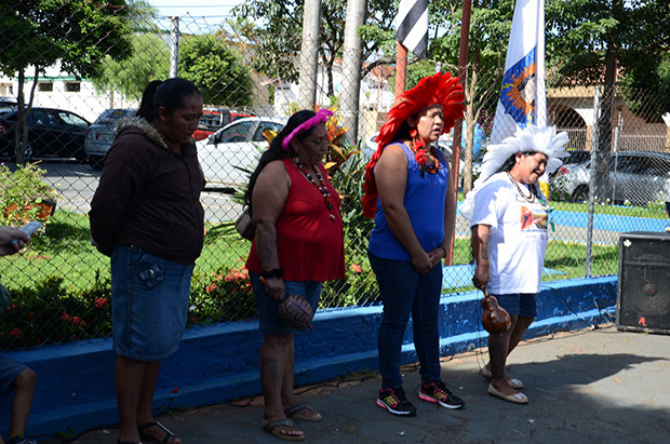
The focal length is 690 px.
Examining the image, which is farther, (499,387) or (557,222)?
(557,222)

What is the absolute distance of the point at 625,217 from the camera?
1236 cm

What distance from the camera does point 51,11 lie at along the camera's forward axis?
19.3ft

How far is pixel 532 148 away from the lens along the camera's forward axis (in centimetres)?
467

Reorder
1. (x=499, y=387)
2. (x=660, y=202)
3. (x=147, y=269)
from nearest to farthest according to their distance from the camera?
(x=147, y=269) < (x=499, y=387) < (x=660, y=202)

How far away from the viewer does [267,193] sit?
3.74 metres

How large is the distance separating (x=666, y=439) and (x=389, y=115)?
8.54ft

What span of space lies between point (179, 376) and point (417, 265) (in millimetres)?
1602

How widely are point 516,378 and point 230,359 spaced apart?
7.30ft

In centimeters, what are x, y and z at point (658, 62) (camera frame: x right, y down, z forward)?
(915, -452, 1955)

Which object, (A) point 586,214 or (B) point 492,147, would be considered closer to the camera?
(B) point 492,147

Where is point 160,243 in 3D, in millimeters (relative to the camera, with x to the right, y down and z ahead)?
(-837, 104, 3316)

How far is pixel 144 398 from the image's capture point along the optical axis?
11.9 ft

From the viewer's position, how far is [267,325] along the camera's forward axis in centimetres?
389

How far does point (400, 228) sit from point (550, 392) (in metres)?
1.87

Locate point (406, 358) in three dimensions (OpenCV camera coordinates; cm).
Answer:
(56, 105, 536)

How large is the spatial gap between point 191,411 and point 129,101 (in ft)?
6.34

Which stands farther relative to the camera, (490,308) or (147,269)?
(490,308)

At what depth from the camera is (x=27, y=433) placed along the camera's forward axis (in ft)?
11.7

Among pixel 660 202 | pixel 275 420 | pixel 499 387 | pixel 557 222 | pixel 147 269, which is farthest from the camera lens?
pixel 660 202

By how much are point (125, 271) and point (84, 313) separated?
1.00m

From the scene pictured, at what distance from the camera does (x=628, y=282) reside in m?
6.79

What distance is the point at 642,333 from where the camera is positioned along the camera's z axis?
6.85 metres
